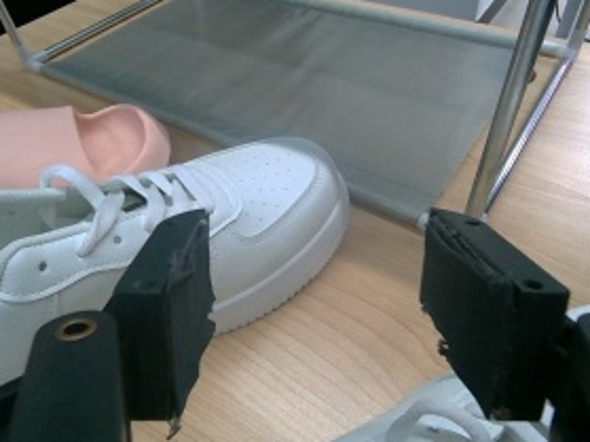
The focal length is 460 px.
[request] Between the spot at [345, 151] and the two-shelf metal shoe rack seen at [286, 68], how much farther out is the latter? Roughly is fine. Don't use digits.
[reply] ninety millimetres
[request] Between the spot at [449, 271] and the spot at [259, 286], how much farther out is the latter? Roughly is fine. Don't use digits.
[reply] one hundred forty-eight millimetres
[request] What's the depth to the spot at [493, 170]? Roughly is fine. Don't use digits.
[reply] two hundred thirty-eight millimetres
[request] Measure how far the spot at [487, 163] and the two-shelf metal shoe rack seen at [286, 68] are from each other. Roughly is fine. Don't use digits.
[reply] two hundred fifty-eight millimetres
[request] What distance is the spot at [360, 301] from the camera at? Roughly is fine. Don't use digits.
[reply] two hundred sixty-three millimetres
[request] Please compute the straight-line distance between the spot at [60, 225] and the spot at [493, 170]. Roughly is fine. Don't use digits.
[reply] two hundred sixteen millimetres
